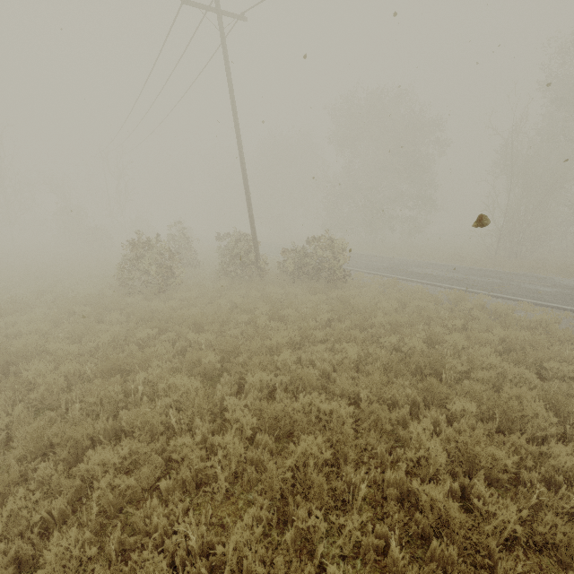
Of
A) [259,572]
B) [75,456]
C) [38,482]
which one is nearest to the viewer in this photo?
[259,572]

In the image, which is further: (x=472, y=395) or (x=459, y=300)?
(x=459, y=300)

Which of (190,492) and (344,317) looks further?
(344,317)

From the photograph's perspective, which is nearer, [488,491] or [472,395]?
[488,491]

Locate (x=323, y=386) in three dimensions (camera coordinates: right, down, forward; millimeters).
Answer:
(836, 2282, 6609)

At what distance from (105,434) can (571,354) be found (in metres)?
10.6

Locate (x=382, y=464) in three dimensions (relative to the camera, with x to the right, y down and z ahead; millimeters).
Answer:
(1509, 2799, 4535)

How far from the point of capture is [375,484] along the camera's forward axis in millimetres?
4184

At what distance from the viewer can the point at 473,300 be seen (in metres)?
12.4

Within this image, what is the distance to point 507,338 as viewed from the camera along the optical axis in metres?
8.30

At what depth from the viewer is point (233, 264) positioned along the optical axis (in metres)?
14.7

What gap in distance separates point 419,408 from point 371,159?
33287 mm

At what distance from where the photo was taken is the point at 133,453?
429cm

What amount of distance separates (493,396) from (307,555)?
446cm

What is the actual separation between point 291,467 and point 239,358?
3271 mm

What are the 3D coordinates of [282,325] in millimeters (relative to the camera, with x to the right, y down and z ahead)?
(-131, 1235, 9297)

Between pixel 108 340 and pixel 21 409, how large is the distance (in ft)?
10.1

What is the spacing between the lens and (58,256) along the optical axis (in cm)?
2336

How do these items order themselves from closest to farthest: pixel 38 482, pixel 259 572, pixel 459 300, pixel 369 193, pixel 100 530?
1. pixel 259 572
2. pixel 100 530
3. pixel 38 482
4. pixel 459 300
5. pixel 369 193

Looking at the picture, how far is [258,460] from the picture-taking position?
439 centimetres
